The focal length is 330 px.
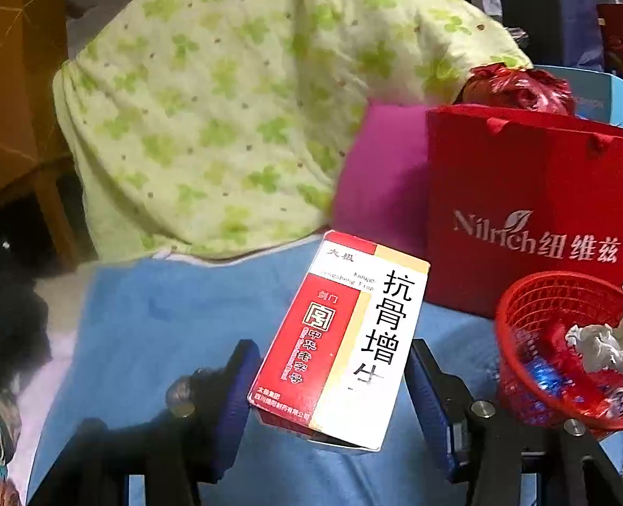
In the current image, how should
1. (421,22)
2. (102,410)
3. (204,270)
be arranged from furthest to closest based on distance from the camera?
(204,270), (421,22), (102,410)

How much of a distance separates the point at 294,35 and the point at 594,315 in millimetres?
1141

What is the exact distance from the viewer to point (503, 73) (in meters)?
0.44

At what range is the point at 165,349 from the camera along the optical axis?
58.3 cm

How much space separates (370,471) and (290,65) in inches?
44.72

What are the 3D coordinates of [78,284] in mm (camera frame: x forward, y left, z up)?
(813, 729, -92)

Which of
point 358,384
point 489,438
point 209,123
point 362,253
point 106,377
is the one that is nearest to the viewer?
point 489,438

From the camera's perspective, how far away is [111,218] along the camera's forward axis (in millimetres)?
1063

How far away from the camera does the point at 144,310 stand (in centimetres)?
70.4

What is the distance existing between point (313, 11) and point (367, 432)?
1.04m

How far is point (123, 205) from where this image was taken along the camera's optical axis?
1.02 meters

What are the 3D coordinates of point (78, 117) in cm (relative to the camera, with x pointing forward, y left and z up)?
(85.7, 83.6, 48.5)

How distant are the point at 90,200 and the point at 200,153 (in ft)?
1.58

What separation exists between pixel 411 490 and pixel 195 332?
49.7 centimetres

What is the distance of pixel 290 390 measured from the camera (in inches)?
3.93

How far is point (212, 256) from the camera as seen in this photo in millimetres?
919

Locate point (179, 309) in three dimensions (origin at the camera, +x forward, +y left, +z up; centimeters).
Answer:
(70.1, 30.7, -12.9)

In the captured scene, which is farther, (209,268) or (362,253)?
(209,268)

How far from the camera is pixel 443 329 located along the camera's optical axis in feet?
1.63

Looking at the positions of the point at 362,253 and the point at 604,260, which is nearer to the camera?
the point at 362,253

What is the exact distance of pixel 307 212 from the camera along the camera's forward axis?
1032mm

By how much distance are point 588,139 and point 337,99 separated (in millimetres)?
736

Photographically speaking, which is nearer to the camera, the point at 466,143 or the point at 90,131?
the point at 466,143
